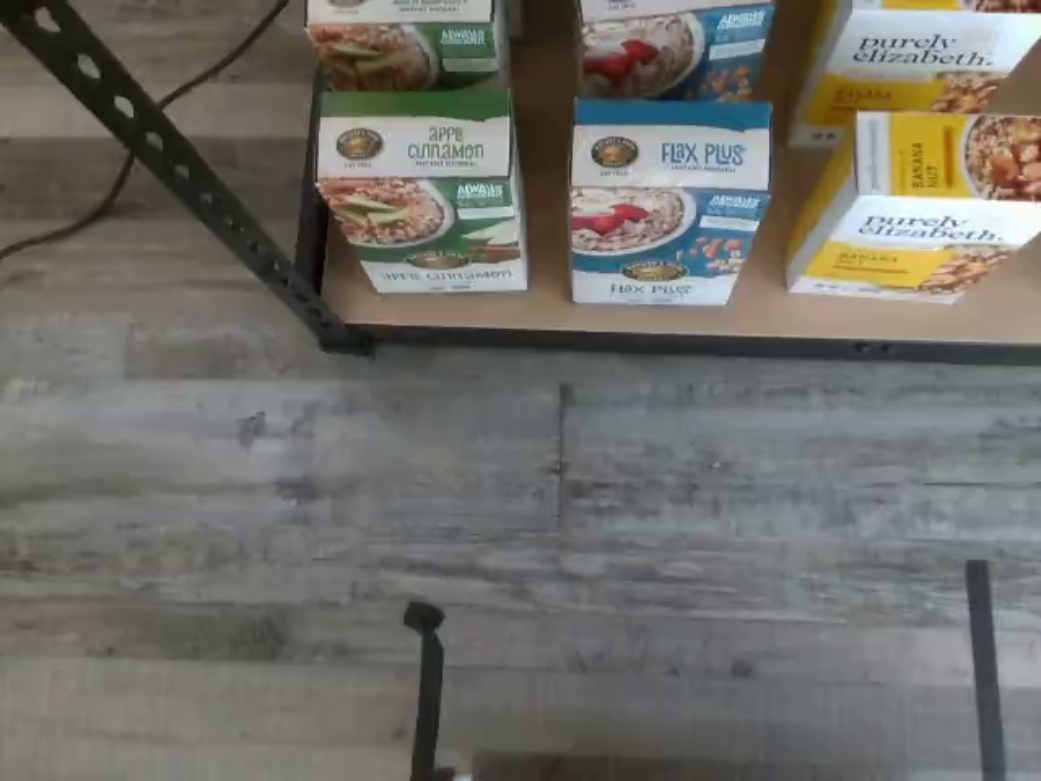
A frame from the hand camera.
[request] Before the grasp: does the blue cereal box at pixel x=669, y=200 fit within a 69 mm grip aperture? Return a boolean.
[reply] false
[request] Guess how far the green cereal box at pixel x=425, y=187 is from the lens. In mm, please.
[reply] 620
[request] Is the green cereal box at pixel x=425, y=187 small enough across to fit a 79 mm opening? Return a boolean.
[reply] false
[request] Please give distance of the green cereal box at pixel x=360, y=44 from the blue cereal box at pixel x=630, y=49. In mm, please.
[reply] 182
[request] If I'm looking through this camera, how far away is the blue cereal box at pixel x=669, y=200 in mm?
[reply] 622
